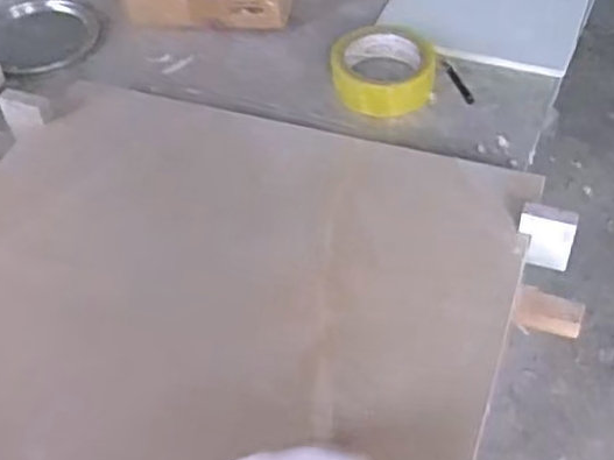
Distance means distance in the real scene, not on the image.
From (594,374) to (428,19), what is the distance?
908 millimetres

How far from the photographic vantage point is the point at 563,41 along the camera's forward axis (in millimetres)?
811

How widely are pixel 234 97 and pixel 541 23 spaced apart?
324mm

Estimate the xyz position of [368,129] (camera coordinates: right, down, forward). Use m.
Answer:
(0.057, -0.092, 0.757)

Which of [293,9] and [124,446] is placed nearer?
[124,446]

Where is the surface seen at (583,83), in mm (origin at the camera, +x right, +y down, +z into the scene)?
(717, -382, 2082)

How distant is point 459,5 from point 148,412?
1.834 ft

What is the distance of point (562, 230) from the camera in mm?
593

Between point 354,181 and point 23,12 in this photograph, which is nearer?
point 354,181

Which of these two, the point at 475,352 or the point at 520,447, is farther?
the point at 520,447

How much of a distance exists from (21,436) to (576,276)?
4.590ft

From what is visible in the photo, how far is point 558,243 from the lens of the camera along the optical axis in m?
0.599

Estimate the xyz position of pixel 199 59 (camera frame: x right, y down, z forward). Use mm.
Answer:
(-107, -171, 842)

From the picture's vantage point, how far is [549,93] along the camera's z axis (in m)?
0.766

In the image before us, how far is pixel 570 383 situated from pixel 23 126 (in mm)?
1120

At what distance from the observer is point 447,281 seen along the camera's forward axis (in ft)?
1.934

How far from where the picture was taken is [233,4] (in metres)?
0.836

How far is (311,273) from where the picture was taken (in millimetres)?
596

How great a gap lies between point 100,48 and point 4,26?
108mm

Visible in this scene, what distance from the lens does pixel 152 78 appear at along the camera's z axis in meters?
0.822

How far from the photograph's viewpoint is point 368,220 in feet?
2.061

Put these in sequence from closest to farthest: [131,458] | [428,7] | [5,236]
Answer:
[131,458] < [5,236] < [428,7]

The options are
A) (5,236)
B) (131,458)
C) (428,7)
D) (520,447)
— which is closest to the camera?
(131,458)
